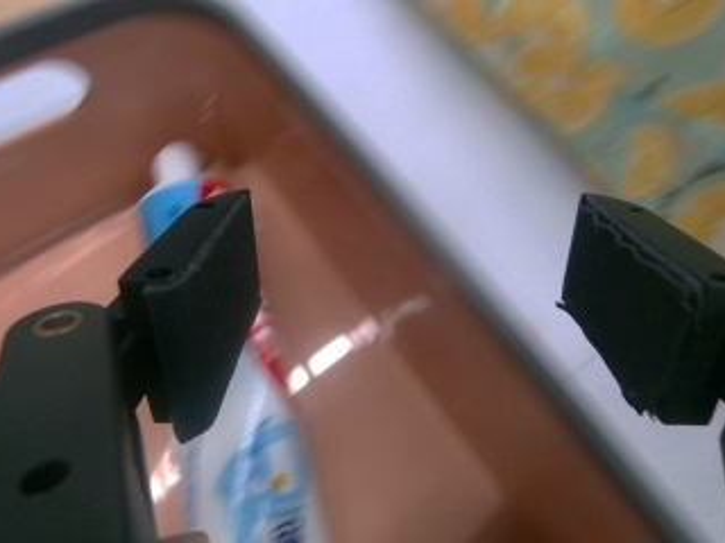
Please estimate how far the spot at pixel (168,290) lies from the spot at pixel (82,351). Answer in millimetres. Around 13 millimetres.
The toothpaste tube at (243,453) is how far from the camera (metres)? Estimated at 0.153 metres.
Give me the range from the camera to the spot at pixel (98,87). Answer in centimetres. It's roughly 17.9 centimetres from the lens.
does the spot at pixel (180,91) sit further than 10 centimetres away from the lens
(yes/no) yes
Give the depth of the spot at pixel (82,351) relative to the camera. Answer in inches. I'd say 2.6 inches.
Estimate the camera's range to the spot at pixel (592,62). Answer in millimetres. Close to 238 millimetres.
